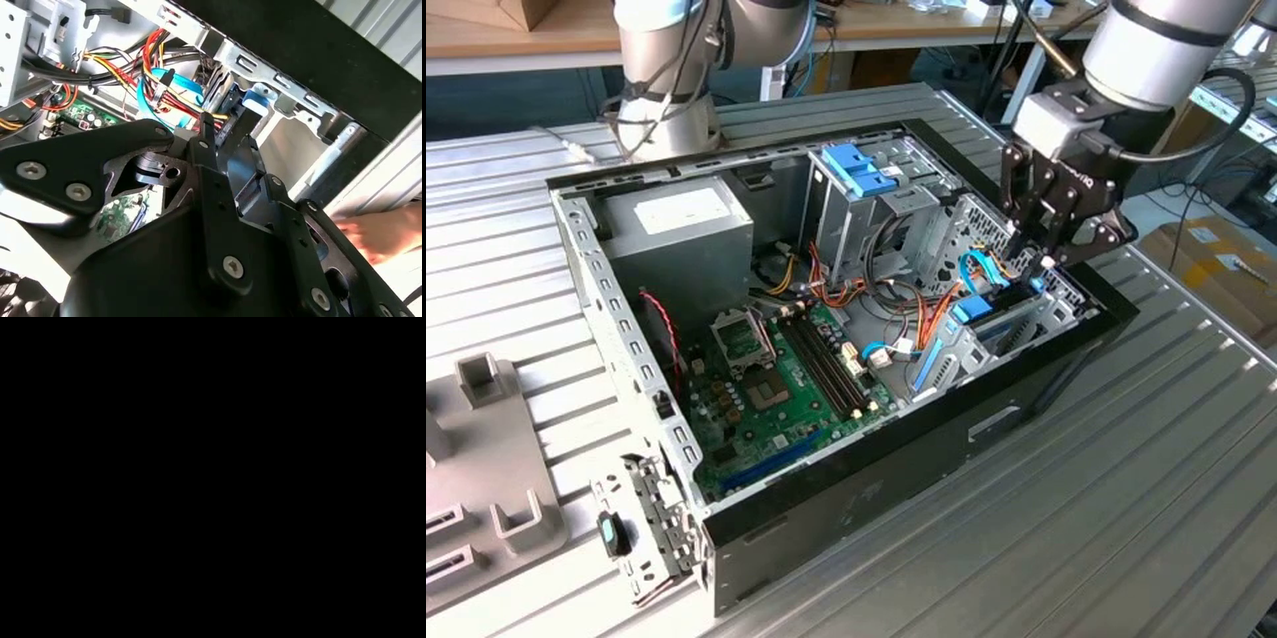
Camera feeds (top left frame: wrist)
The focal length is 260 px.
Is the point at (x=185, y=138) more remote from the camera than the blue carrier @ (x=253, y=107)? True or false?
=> false
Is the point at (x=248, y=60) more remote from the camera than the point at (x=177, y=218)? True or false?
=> true
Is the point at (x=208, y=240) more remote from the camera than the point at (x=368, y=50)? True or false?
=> false
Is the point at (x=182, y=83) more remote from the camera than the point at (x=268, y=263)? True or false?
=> true
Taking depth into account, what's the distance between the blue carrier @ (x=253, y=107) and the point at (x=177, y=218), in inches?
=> The distance is about 4 inches.
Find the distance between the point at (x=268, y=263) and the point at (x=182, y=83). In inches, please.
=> About 6 inches apart.
